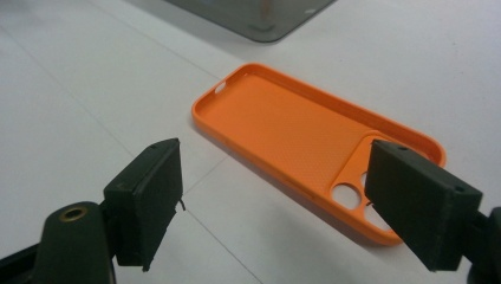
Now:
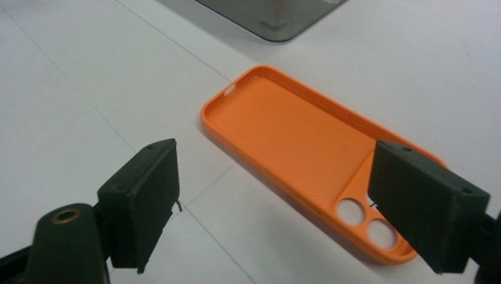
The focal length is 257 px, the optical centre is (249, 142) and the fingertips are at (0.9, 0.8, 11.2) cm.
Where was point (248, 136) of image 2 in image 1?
[240, 129]
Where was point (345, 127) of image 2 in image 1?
[337, 116]
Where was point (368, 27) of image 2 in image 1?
[354, 25]
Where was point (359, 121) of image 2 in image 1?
[350, 109]
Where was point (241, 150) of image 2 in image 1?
[234, 143]
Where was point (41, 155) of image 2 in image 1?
[37, 157]
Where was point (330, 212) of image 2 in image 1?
[325, 196]
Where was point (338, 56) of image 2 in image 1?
[326, 52]
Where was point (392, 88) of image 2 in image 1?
[382, 78]
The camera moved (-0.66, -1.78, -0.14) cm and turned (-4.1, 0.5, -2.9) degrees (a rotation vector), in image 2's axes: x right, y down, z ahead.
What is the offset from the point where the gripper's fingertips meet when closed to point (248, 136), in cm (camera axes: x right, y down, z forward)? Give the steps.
Same point in image 1: (240, 129)
Lens distortion: small
Corrected for the turn = (240, 129) rotated by (4.1, -0.5, 2.9) degrees = (239, 110)
Disparity in y = 110 - 136 = -26 px
Pixels from centre = 110 - 142 = -32 px
Depth = (focal length × move down - pixels from centre × move ahead) / disparity = (257 × (-1.78) - (-32) × (-0.14)) / (-26) = (-457.46 - 4.48) / (-26) = -461.94 / (-26) = 17.8 cm
Right of the camera = (x - centre x) × depth / focal length = (248 - 249) × 17.8 / 257 = -0.1 cm
Down from the camera = (y - centre y) × depth / focal length = (136 - 142) × 17.8 / 257 = -0.4 cm
From the fingertips = (right, down, depth) - fingertips = (-0.1, -0.4, 17.8) - (0.9, 0.8, 11.2) = (-1.0, -1.2, 6.6) cm
Between the fingers? no
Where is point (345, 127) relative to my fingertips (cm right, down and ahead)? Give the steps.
Same point in image 1: (337, 116)
Lens distortion: small
Corrected for the turn = (337, 116) rotated by (4.1, -0.5, 2.9) degrees = (337, 102)
Disparity in y = 102 - 127 = -25 px
Pixels from centre = 102 - 142 = -40 px
Depth = (focal length × move down - pixels from centre × move ahead) / disparity = (257 × (-1.78) - (-40) × (-0.14)) / (-25) = (-457.46 - 5.6) / (-25) = -463.06 / (-25) = 18.5 cm
Right of the camera = (x - centre x) × depth / focal length = (345 - 249) × 18.5 / 257 = 6.9 cm
Down from the camera = (y - centre y) × depth / focal length = (127 - 142) × 18.5 / 257 = -1.1 cm
From the fingertips = (right, down, depth) - fingertips = (6.9, -1.1, 18.5) - (0.9, 0.8, 11.2) = (6.0, -1.9, 7.3) cm
Between the fingers? no
